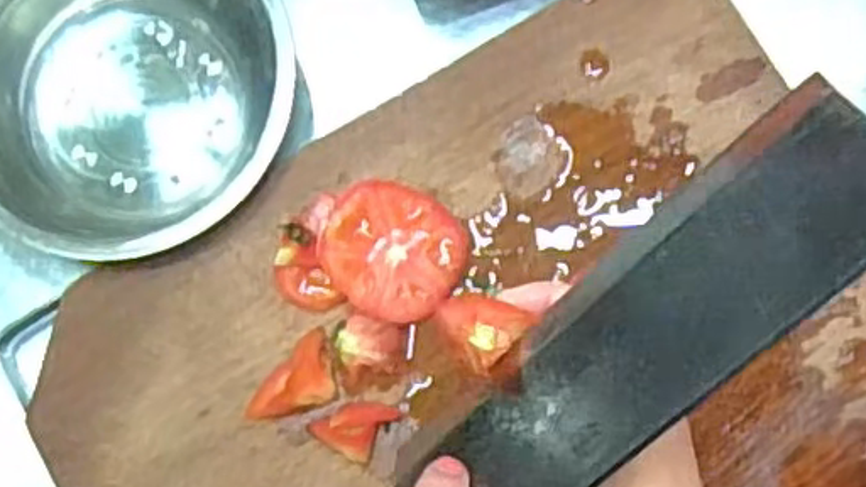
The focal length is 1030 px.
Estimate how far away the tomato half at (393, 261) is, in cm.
48.4
